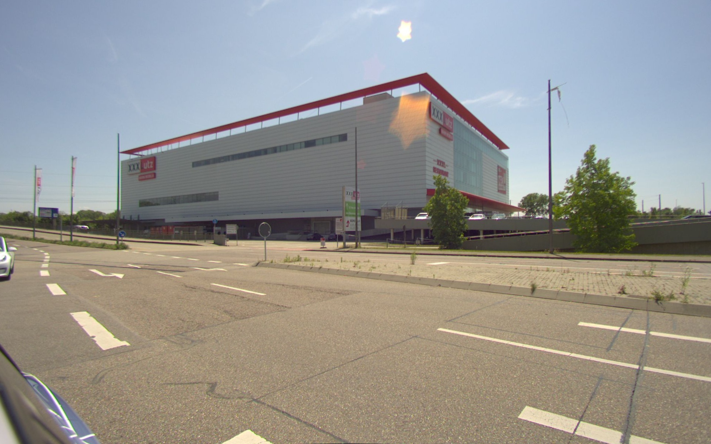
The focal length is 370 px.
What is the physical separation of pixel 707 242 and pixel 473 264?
718 inches

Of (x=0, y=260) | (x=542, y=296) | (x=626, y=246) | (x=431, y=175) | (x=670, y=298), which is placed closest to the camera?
(x=670, y=298)

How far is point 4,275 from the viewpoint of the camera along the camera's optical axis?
12.3 m

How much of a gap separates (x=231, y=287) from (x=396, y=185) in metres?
62.5

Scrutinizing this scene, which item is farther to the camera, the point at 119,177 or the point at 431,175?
the point at 431,175

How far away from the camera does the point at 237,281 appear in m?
12.8

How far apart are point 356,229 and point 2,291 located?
28658mm

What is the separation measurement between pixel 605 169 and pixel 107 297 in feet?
102

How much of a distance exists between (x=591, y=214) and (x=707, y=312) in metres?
22.6

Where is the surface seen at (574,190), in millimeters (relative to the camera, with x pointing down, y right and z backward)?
(-2067, 15908, -26201)

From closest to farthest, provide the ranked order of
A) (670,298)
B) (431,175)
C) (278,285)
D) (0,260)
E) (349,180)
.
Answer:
1. (670,298)
2. (278,285)
3. (0,260)
4. (431,175)
5. (349,180)

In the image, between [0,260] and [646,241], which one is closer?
[0,260]

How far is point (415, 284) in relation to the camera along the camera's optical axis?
10.3 metres

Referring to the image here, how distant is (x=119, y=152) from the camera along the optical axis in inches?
1496

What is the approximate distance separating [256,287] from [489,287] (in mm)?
6728

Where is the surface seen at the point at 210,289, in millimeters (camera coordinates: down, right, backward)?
(1982, -4160, -11020)

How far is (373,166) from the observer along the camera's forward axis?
75.0m

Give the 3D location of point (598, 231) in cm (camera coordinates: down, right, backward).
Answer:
(79, 1809, -2686)

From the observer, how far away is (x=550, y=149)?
24.8m

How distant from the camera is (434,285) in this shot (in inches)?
390

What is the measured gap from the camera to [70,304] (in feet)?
27.4

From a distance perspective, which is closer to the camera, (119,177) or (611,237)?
(611,237)

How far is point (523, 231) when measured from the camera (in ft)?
138
